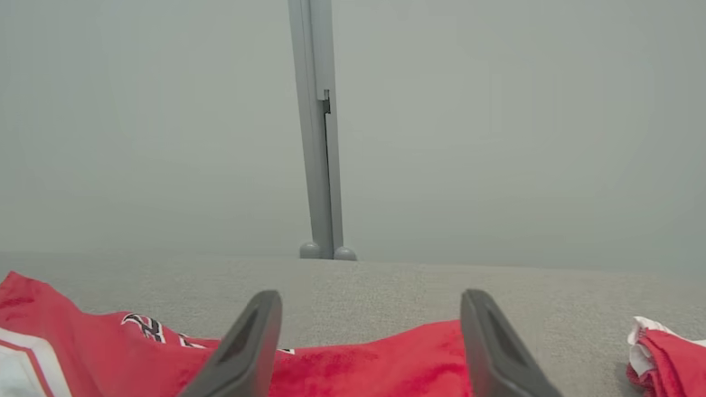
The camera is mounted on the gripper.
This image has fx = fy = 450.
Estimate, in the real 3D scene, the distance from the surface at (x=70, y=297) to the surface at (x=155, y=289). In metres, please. 0.077 meters
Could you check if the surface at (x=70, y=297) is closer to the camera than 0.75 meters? yes
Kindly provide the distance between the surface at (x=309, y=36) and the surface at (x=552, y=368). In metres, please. 0.571 meters
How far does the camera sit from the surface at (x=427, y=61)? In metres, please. 0.659 meters
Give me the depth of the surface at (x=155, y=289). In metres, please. 0.422 meters
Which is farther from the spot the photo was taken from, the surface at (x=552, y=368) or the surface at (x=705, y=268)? the surface at (x=705, y=268)
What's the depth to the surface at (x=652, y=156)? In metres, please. 0.636 meters
